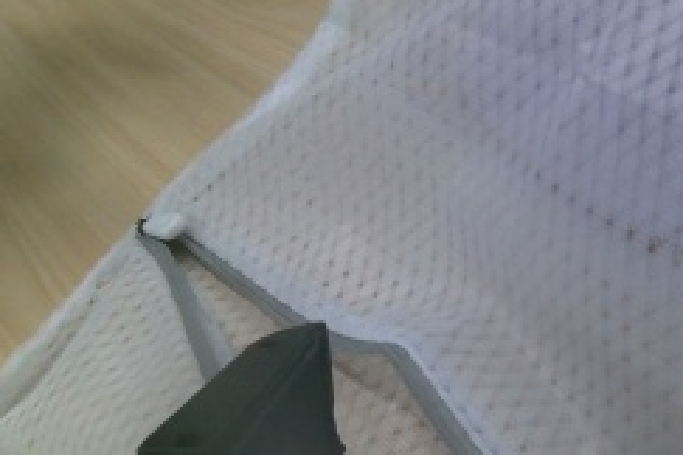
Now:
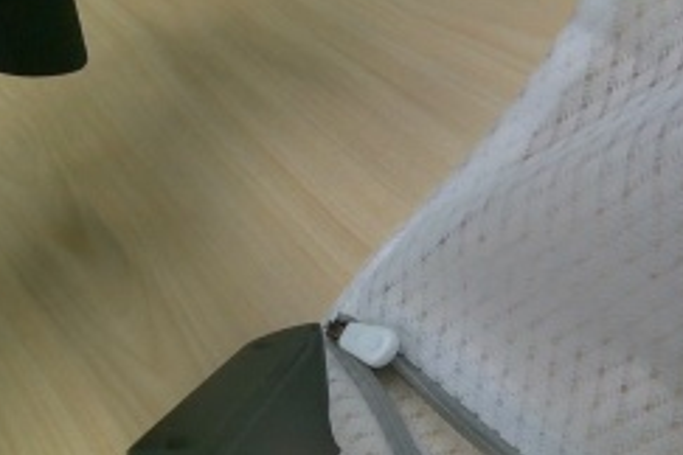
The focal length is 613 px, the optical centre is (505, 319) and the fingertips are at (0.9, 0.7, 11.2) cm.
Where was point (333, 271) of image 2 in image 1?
[148, 191]
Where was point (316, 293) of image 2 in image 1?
[134, 208]
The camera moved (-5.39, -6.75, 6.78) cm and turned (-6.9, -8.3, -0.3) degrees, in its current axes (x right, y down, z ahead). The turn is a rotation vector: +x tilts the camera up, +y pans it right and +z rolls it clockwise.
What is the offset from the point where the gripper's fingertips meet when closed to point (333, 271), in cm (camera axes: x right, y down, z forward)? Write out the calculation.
Same point in image 1: (148, 191)
Lens distortion: small
With the camera's turn undone = (148, 191) rotated by (6.9, 8.3, 0.3) degrees = (250, 122)
Parallax in y = 122 - 271 = -149 px
Pixels from centre = 122 - 319 = -197 px
Depth = (focal length · move down - pixels from centre · move ahead) / parallax = (613 · (-6.75) - (-197) · 6.78) / (-149) = (-4137.75 - (-1335.66)) / (-149) = -2802.09 / (-149) = 18.8 cm
Right of the camera = (x - centre x) · depth / focal length = (333 - 505) · 18.8 / 613 = -5.3 cm
Down from the camera = (y - centre y) · depth / focal length = (271 - 319) · 18.8 / 613 = -1.5 cm
Offset = (right, down, depth) - fingertips = (-5.3, -1.5, 18.8) - (0.9, 0.7, 11.2) = (-6.2, -2.2, 7.6) cm
Is that point where the fingertips would close? no
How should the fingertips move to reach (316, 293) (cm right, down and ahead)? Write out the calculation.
Same point in image 1: (134, 208)
Lens distortion: small
With the camera's turn undone = (134, 208) rotated by (6.9, 8.3, 0.3) degrees = (239, 139)
Parallax in y = 139 - 293 = -154 px
Pixels from centre = 139 - 319 = -180 px
Depth = (focal length · move down - pixels from centre · move ahead) / parallax = (613 · (-6.75) - (-180) · 6.78) / (-154) = (-4137.75 - (-1220.4)) / (-154) = -2917.35 / (-154) = 18.9 cm
Right of the camera = (x - centre x) · depth / focal length = (316 - 505) · 18.9 / 613 = -5.8 cm
Down from the camera = (y - centre y) · depth / focal length = (293 - 319) · 18.9 / 613 = -0.8 cm
Offset = (right, down, depth) - fingertips = (-5.8, -0.8, 18.9) - (0.9, 0.7, 11.2) = (-6.7, -1.5, 7.7) cm
Is that point where the fingertips would close? no
